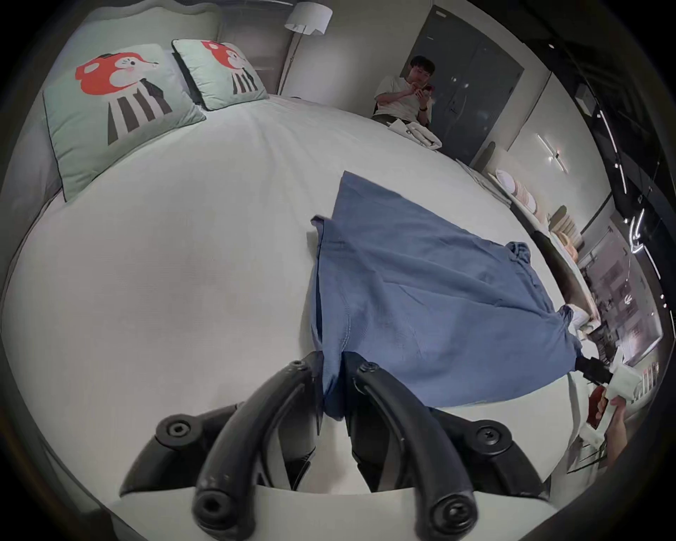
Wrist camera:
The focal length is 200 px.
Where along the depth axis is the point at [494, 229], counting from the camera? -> 17.7 inches.
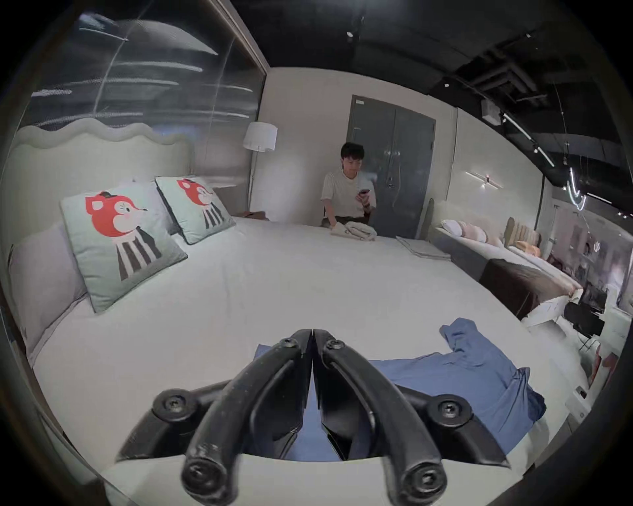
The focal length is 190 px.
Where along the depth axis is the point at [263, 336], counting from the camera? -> 14.4 inches.
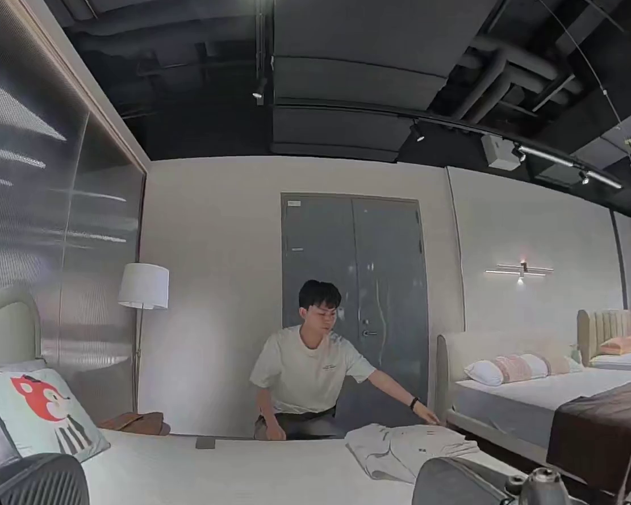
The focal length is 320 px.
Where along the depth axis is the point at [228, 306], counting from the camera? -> 109.9 inches.
